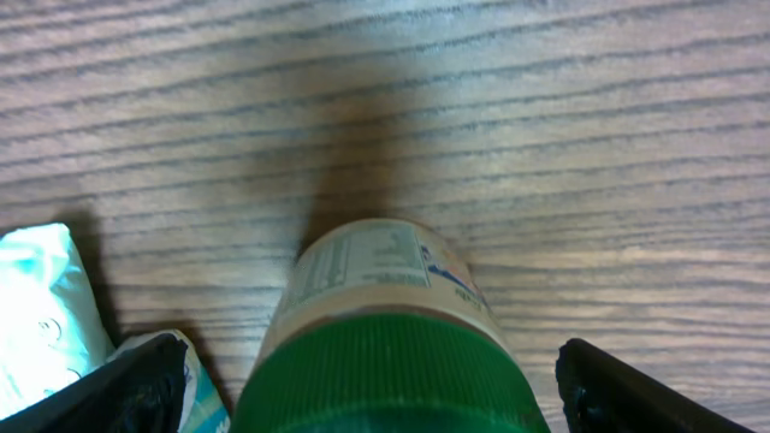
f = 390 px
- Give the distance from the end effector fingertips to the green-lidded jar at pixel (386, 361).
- 2.9 centimeters
